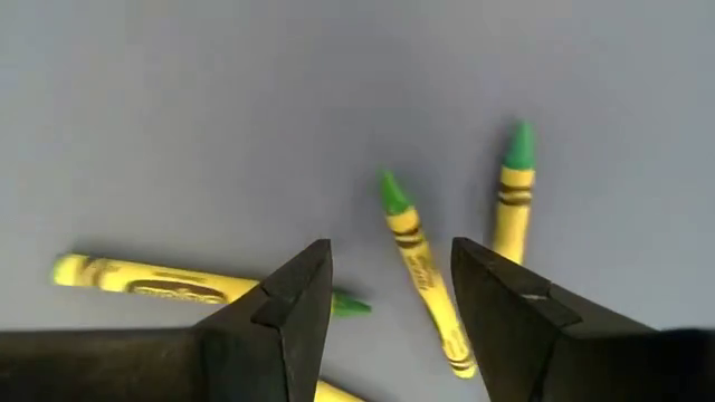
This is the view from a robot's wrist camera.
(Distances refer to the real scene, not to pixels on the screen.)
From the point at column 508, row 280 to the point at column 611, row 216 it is 7.8 centimeters.
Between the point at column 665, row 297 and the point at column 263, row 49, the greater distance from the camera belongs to the point at column 665, row 297.
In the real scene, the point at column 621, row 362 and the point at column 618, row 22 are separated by 9.6 centimeters, point to point.
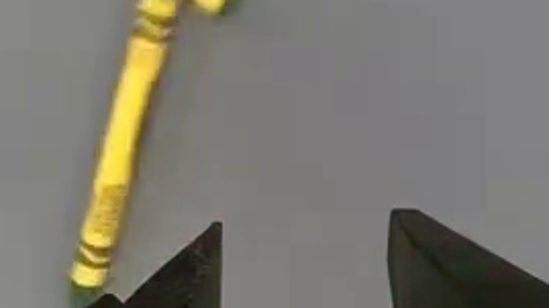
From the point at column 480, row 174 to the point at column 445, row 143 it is 1.2 centimeters.
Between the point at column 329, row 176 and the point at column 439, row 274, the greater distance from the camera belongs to the point at column 329, row 176.
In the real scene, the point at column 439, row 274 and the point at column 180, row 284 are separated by 3.2 centimeters, point to point.
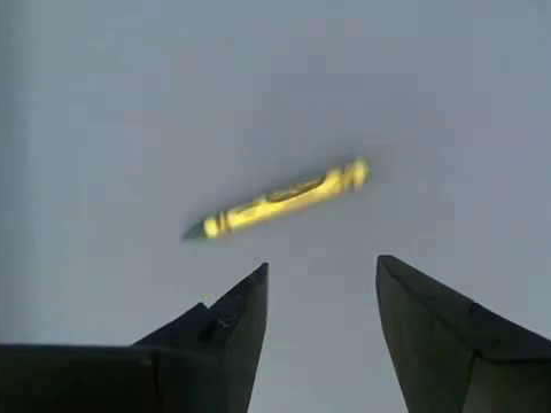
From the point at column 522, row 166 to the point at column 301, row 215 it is 10.0 centimeters.
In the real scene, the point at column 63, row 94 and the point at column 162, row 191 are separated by 6.1 centimeters, point to point.
